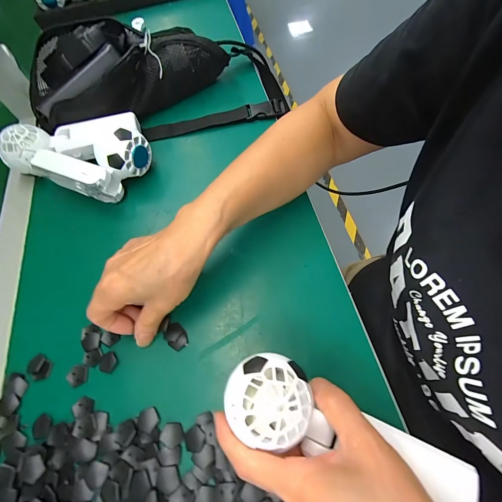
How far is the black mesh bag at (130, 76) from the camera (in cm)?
40.4
